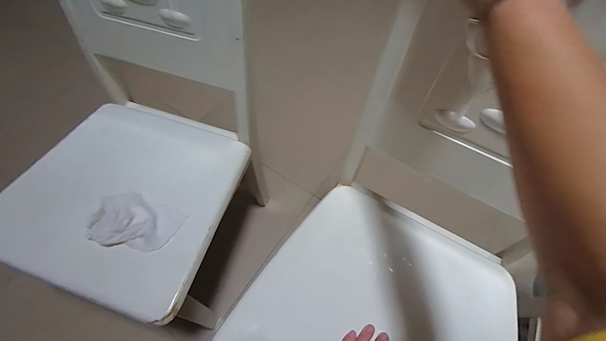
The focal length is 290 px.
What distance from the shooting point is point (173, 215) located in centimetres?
55.8

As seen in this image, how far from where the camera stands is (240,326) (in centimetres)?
45.1

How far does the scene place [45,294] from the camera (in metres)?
0.686

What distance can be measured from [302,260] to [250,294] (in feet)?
0.337

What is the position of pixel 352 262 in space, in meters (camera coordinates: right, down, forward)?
(0.089, 0.164, 0.516)

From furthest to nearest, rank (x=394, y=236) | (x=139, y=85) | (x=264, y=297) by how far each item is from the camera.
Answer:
(x=139, y=85) > (x=394, y=236) > (x=264, y=297)

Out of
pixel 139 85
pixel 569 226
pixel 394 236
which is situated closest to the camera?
pixel 569 226

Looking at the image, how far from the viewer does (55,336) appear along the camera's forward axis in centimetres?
72.7

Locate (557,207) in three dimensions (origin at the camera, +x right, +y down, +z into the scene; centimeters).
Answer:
(16.0, 2.3, 18.1)

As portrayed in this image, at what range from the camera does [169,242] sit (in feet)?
1.740

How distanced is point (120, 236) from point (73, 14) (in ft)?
1.436

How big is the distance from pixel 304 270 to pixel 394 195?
274 millimetres

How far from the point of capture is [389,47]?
391 mm

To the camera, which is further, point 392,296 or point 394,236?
point 394,236

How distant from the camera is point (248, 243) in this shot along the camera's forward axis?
3.418ft

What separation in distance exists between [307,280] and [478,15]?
435 millimetres

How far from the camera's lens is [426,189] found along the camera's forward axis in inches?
24.34

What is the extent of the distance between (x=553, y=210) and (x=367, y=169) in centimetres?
45.9

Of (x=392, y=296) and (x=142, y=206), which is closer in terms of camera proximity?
(x=392, y=296)

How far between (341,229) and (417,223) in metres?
0.153

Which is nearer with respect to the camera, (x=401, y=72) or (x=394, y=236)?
(x=401, y=72)

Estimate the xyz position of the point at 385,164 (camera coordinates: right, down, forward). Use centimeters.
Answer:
(17.9, -1.3, 62.7)

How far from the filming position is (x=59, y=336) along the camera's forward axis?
73.2 centimetres
